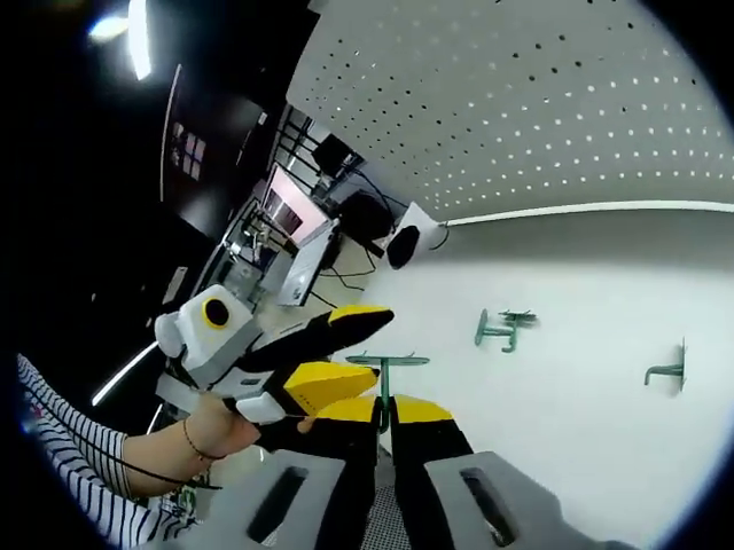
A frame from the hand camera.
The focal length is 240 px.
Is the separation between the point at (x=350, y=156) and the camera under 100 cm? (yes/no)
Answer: no
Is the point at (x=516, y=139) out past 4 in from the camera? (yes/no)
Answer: yes
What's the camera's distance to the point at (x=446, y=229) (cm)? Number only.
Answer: 43.8
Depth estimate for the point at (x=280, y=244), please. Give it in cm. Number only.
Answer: 441.3
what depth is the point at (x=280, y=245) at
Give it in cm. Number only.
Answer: 440.6
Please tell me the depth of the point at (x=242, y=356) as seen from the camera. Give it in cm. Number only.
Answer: 17.3
